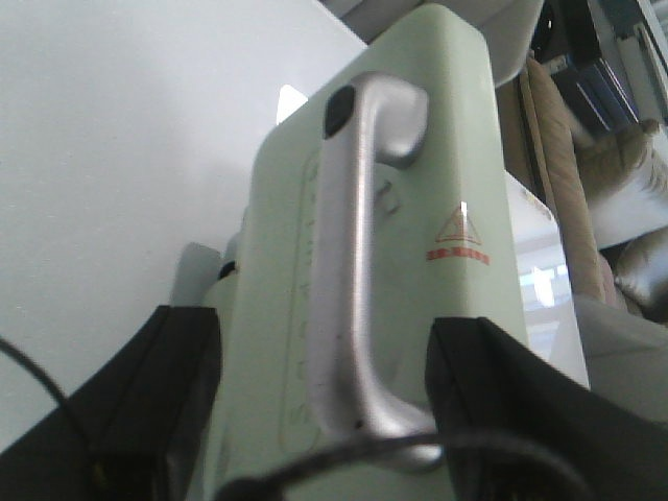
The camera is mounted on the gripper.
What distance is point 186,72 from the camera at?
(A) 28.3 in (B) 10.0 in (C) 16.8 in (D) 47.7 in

(C) 16.8 in

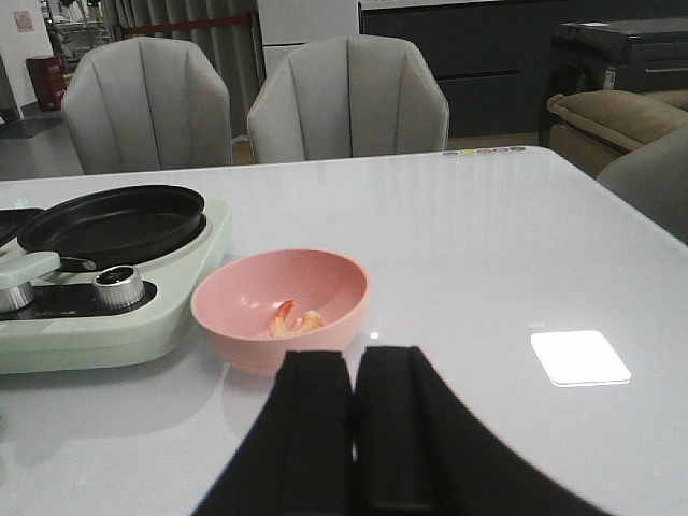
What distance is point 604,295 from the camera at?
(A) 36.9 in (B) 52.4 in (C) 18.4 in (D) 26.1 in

(C) 18.4 in

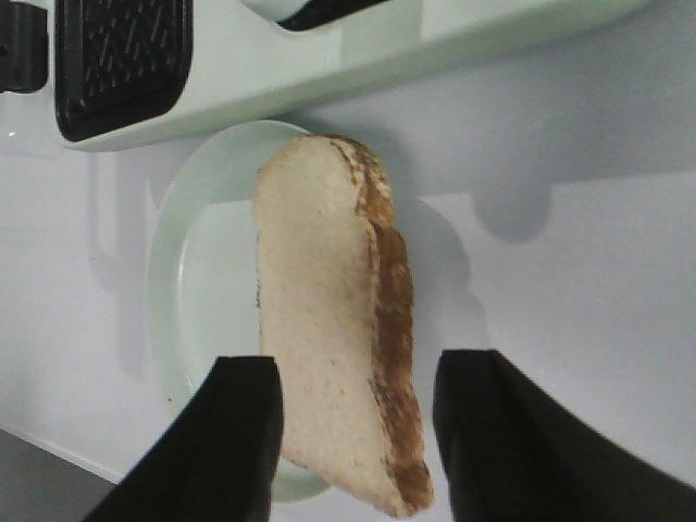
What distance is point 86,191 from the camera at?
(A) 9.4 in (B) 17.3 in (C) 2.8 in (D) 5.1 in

(B) 17.3 in

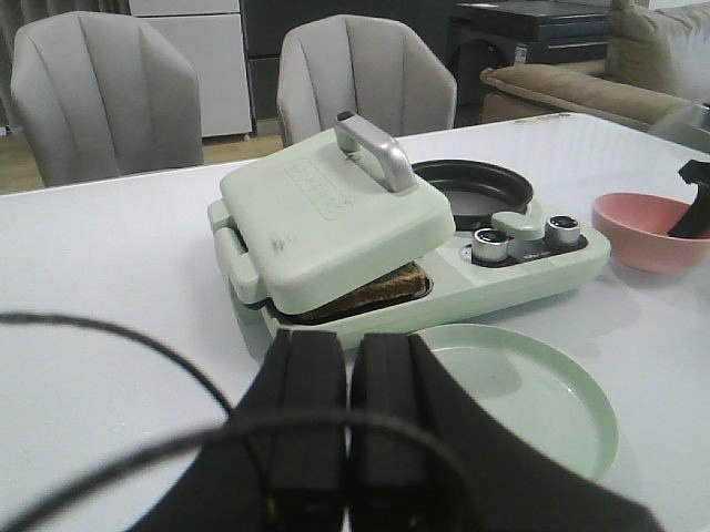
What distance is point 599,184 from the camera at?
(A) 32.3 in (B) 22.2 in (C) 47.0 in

(A) 32.3 in

